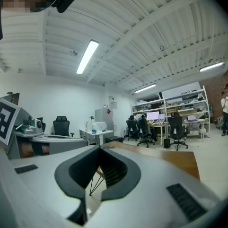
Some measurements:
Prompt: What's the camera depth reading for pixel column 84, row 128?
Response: 2.46 m

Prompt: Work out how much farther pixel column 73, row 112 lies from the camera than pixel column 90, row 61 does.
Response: 0.42 m

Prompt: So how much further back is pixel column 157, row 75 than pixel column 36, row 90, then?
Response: 1.46 m

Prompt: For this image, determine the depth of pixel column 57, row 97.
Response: 1.88 m

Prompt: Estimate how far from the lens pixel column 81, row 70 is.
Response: 1.63 m

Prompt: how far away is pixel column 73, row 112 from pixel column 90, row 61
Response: 1.81 m

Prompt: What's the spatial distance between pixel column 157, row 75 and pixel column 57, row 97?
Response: 4.26 m

